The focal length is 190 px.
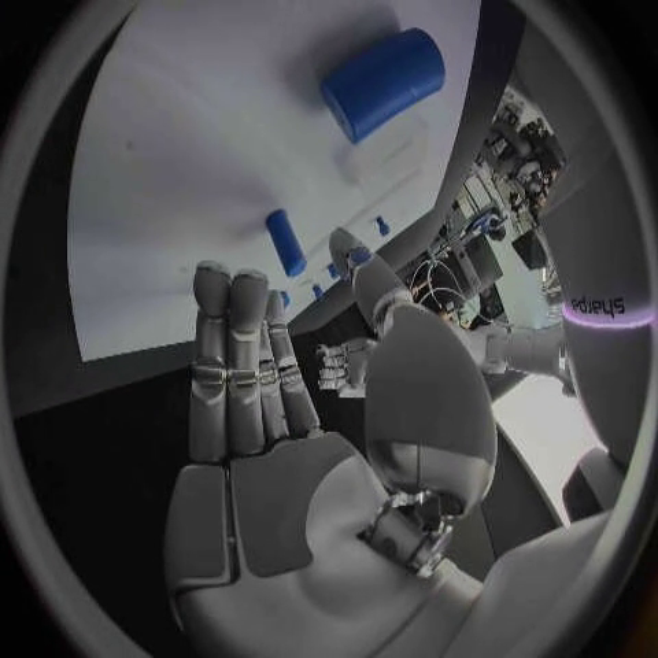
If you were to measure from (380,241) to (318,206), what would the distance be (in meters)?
0.19

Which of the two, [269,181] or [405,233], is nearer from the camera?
[269,181]

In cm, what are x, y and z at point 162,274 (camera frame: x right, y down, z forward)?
(-11.9, -3.1, 10.2)

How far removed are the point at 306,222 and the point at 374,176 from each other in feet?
0.24

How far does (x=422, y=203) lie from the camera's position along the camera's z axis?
25.1 centimetres

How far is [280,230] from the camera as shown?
11.5 cm

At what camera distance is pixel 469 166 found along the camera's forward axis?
0.20 m

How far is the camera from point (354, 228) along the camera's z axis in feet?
0.69

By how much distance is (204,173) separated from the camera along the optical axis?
0.07 meters

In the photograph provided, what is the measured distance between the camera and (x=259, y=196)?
0.351 ft

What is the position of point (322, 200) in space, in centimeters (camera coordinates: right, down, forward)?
(-0.1, -8.8, 14.6)

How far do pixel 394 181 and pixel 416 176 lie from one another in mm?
39

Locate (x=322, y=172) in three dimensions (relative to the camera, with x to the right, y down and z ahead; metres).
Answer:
(-0.001, -0.092, 0.118)

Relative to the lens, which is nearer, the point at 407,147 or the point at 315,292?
the point at 407,147

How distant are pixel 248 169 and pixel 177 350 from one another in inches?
9.02

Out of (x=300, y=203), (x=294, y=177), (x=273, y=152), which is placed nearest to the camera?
(x=273, y=152)

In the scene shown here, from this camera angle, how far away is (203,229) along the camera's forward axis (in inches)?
3.92

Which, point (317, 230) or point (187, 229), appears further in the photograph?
point (317, 230)

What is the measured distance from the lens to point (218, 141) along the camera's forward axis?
0.209 feet

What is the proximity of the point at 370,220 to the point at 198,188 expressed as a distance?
190 mm

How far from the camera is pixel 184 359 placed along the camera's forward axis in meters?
0.25

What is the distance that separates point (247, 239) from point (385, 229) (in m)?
0.16

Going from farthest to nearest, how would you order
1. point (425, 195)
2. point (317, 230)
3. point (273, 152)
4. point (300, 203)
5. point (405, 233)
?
1. point (405, 233)
2. point (425, 195)
3. point (317, 230)
4. point (300, 203)
5. point (273, 152)
